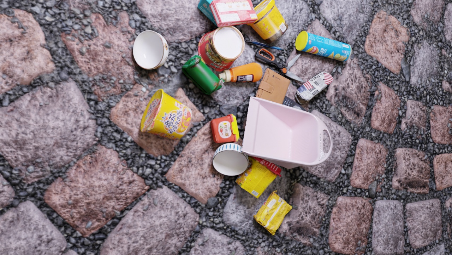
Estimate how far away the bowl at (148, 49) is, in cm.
97.9
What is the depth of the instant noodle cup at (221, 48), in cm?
105.0
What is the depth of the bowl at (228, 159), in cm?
105.8
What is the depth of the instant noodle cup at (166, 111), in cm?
96.7
